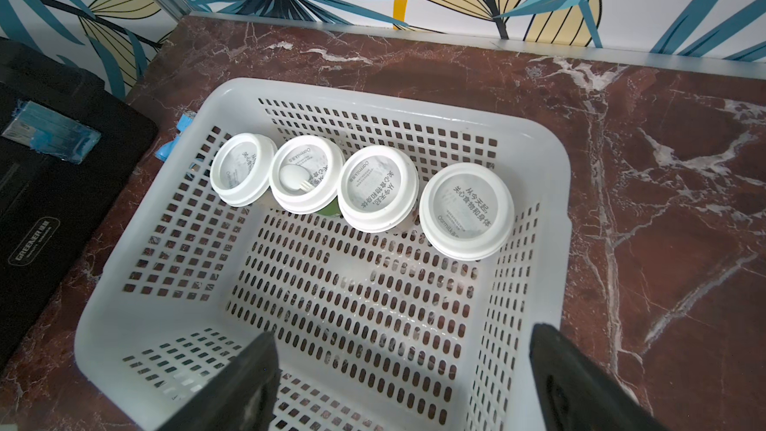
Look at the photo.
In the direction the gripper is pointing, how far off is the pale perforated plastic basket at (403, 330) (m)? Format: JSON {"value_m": 0.121}
